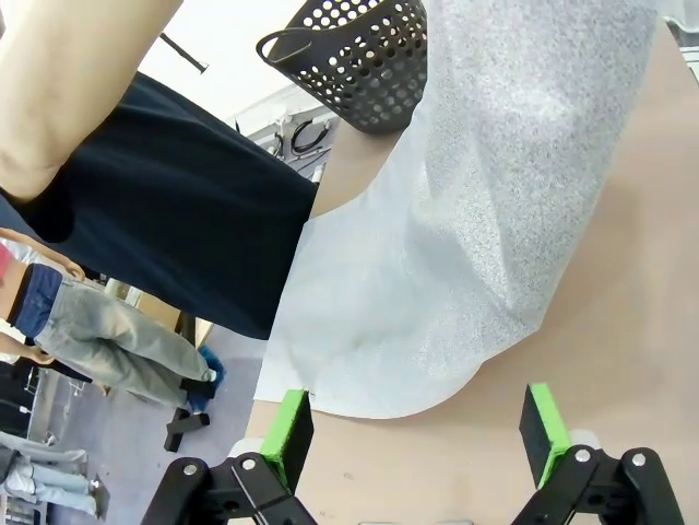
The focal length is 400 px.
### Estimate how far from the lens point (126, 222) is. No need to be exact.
about 45 centimetres

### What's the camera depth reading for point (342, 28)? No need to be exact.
about 40 centimetres

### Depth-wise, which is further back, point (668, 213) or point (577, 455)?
point (668, 213)

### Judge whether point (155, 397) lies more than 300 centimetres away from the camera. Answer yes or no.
no

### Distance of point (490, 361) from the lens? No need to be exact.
about 35 centimetres

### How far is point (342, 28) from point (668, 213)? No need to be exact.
about 40 centimetres

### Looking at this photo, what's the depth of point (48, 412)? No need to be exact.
about 345 centimetres

